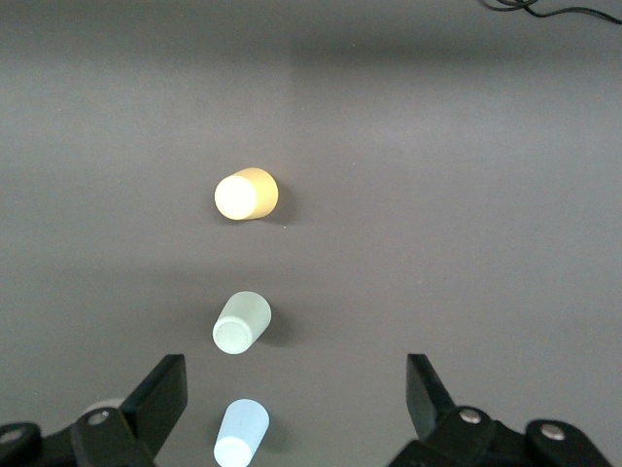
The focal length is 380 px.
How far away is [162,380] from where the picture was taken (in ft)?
0.422

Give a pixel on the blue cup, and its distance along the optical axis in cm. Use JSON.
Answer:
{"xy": [241, 434], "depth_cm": 56.2}

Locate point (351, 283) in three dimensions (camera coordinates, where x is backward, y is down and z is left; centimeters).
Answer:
(-58.4, 7.5, -5.8)

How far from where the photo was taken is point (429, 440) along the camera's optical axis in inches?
3.62

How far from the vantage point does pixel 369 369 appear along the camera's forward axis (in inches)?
23.90

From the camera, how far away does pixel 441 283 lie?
0.574m

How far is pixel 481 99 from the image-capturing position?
0.524 m

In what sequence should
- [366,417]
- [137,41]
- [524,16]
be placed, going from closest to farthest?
1. [524,16]
2. [137,41]
3. [366,417]

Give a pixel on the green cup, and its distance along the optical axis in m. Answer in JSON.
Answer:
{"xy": [241, 323], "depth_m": 0.513}

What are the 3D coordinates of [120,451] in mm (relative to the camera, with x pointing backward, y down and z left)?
(-85, 50, 44)

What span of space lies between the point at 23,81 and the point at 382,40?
54.0 centimetres

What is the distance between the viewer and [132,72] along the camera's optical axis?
1.815 feet

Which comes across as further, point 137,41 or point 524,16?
point 137,41

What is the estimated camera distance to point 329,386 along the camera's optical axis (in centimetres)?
61.7

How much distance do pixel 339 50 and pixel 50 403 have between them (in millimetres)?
765

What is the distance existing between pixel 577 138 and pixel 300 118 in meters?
0.392

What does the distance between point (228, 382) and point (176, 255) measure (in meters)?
0.231

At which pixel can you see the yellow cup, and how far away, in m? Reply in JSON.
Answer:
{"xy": [245, 195], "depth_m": 0.483}

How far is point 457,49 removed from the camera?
515mm

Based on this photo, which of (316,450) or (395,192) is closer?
(395,192)
